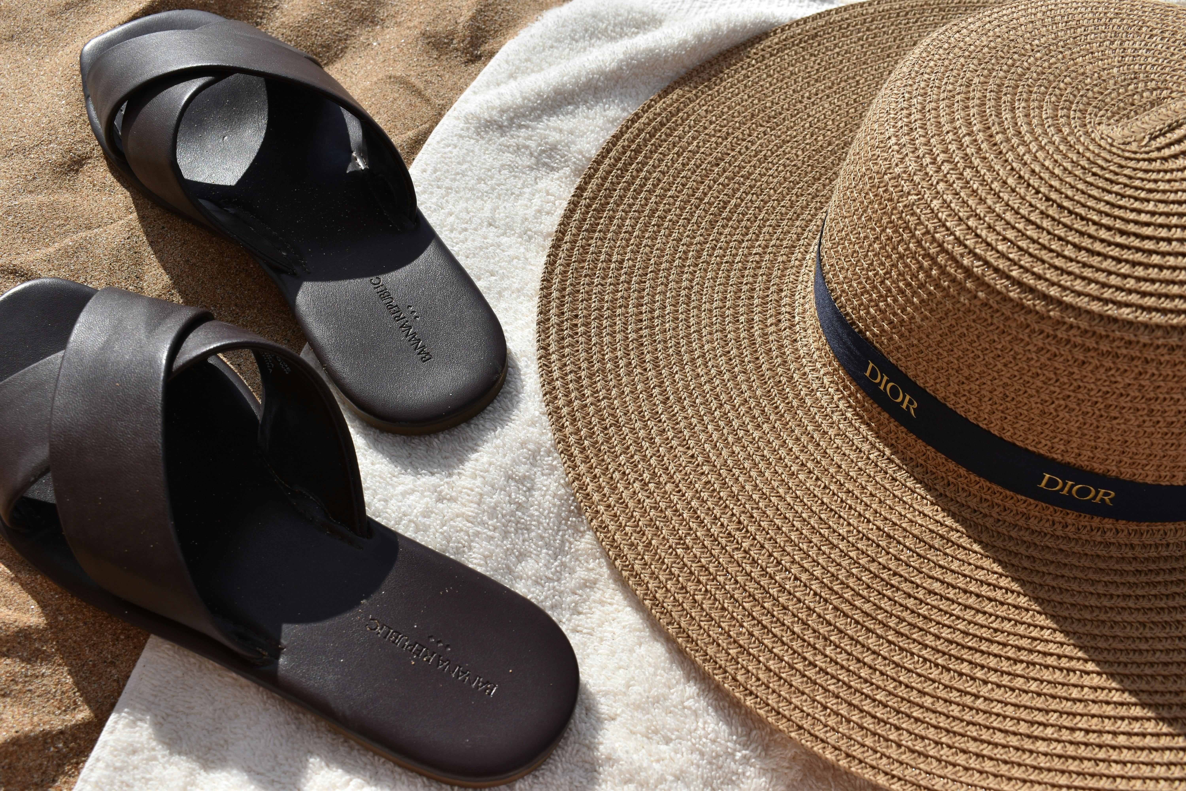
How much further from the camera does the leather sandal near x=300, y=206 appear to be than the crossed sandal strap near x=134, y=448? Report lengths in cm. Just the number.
13.6
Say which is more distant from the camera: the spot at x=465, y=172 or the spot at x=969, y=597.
spot at x=465, y=172
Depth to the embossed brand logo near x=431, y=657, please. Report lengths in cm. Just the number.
37.6
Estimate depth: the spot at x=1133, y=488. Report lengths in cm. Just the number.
34.2
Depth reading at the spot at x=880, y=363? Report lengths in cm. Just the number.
36.4
